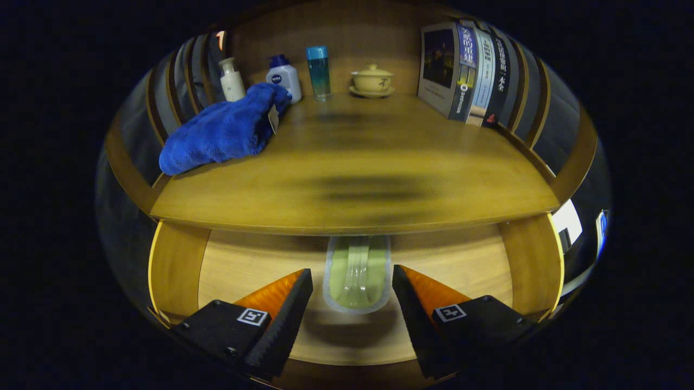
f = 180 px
Looking through the camera, the wooden drawer at [244, 265] is about 20.4 cm away.
The countertop at [352, 162] appears at a camera distance of 15.4 cm.
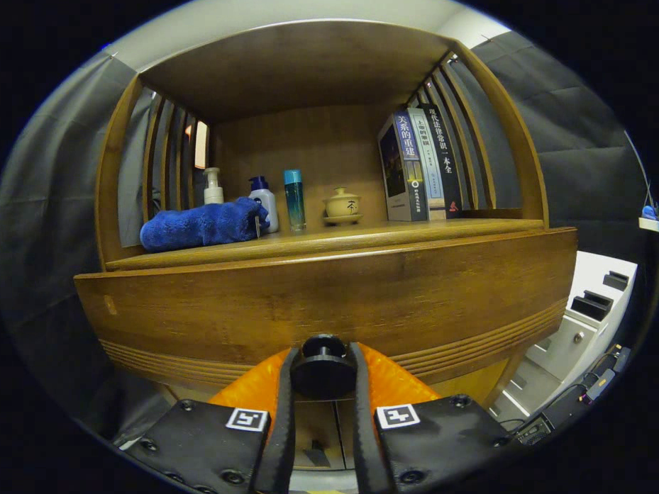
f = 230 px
Looking through the camera, the wooden cabinet at [318, 170] is about 55.6 cm away.
The small lidded ceramic cup at [341, 204] appears at a camera distance of 47.4 cm.
